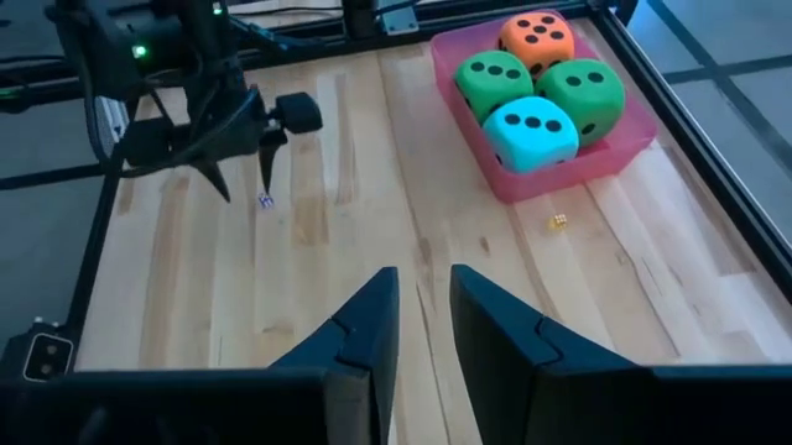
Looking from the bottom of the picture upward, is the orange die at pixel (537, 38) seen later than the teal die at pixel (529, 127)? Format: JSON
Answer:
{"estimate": "yes"}
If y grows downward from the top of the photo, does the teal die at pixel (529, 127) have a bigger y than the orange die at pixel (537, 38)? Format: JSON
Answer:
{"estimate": "yes"}
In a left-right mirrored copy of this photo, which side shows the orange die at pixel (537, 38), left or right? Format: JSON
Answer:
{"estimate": "left"}
